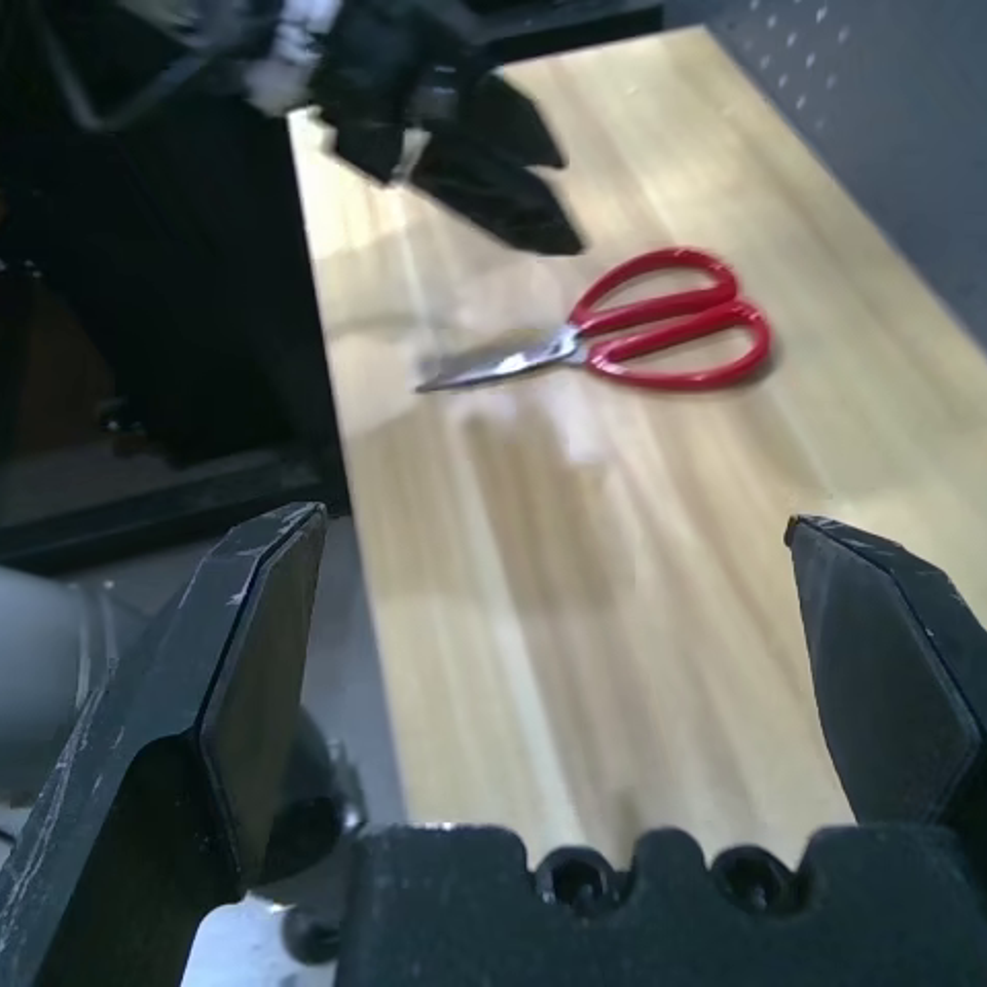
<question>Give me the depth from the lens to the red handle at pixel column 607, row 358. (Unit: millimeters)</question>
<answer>The red handle at pixel column 607, row 358 sits about 382 millimeters away.</answer>
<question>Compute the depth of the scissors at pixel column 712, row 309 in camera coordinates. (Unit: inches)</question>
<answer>The depth is 15.5 inches.</answer>
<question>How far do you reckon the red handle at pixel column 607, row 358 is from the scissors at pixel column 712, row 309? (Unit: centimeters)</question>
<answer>Around 6.0 centimeters.</answer>
